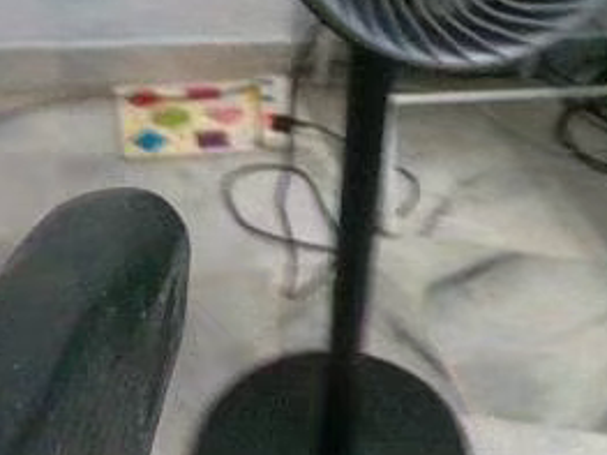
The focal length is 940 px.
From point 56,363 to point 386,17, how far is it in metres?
0.501

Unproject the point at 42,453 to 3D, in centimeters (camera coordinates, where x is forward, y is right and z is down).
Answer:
(6.7, -1.7, 1.5)

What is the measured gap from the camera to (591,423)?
103.8 centimetres

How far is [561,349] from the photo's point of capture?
1.119 metres

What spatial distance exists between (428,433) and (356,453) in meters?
0.081

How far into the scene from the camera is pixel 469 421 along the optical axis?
1.032 metres

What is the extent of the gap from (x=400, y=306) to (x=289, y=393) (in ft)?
0.677

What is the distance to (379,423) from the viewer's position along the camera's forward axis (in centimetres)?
99.6

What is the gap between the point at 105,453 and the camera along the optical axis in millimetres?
80

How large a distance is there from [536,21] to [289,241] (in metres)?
0.704

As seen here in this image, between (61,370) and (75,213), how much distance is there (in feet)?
0.092

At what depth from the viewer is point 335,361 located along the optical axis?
0.874 metres

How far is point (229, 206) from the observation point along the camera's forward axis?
1276mm

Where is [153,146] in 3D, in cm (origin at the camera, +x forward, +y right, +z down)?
(136.3, -20.7, -11.4)

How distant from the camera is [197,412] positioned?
1.022 m

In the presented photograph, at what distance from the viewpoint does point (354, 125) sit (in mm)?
725

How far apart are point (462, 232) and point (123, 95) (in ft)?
1.810

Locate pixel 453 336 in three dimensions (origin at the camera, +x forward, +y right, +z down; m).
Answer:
(1.123, 0.180, 0.131)
